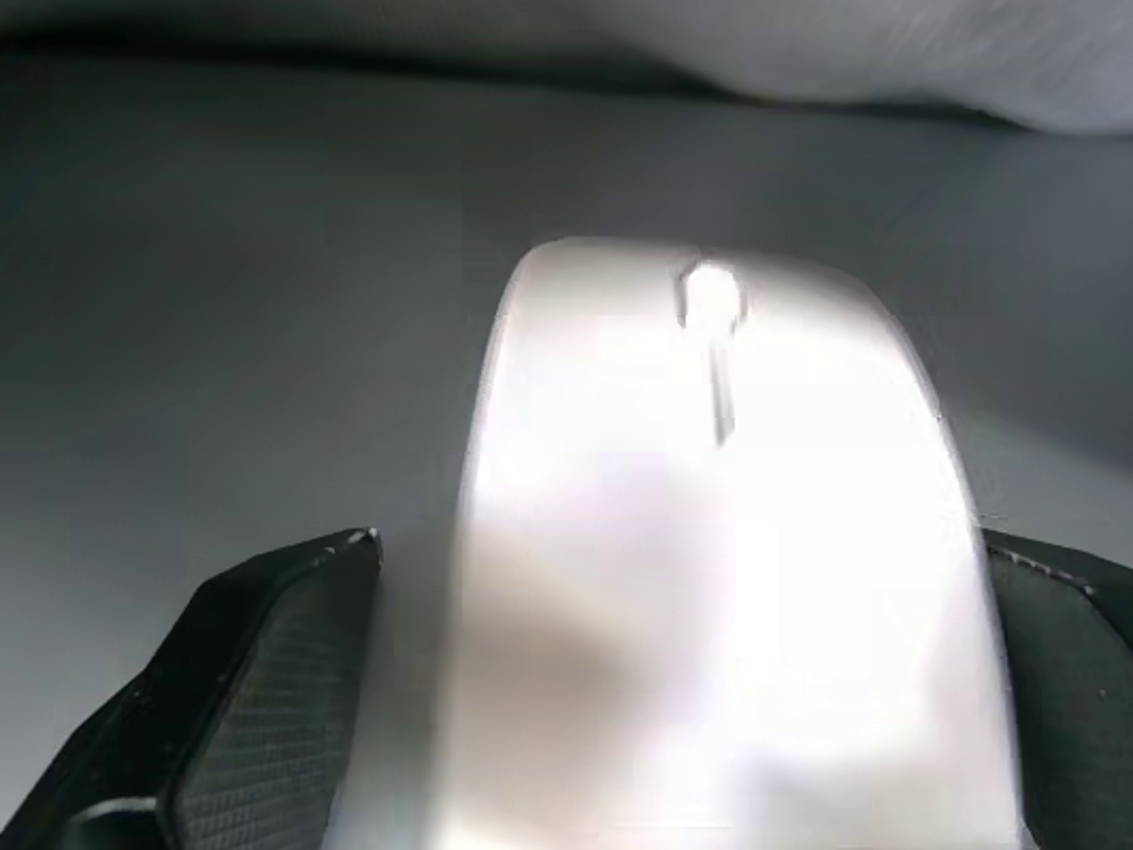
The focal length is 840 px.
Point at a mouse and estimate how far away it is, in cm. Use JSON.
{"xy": [729, 767], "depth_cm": 7.3}
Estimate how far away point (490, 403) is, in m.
0.093
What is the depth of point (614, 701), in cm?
7.5
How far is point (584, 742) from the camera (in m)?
0.074
